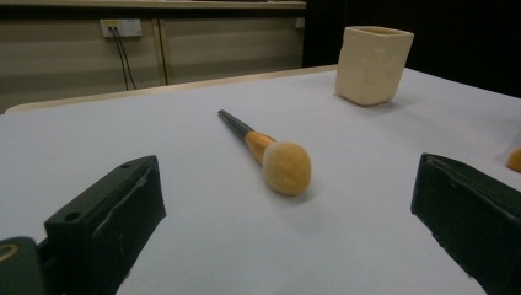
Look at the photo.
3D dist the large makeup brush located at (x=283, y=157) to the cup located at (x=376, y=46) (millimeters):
256
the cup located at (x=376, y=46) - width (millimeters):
98
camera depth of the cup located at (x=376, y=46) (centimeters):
37.4
